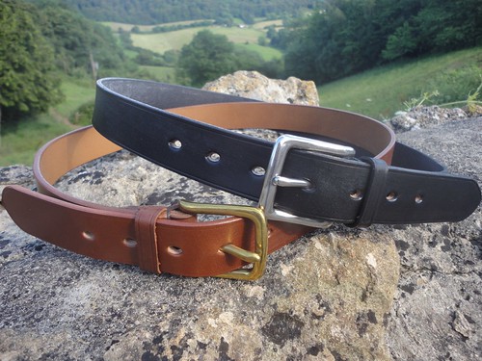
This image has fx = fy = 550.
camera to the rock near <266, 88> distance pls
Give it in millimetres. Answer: The rock near <266, 88> sits about 692 millimetres away.
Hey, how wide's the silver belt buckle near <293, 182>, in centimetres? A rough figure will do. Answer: Maybe 5 centimetres.
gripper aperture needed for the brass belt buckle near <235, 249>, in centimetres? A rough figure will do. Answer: Just about 5 centimetres.
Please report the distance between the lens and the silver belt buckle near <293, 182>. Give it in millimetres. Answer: I'd say 339 millimetres.
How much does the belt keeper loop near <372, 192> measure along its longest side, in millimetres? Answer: That's around 44 millimetres.
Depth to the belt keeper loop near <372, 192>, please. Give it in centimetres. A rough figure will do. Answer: The camera is 34 centimetres from the belt keeper loop near <372, 192>.
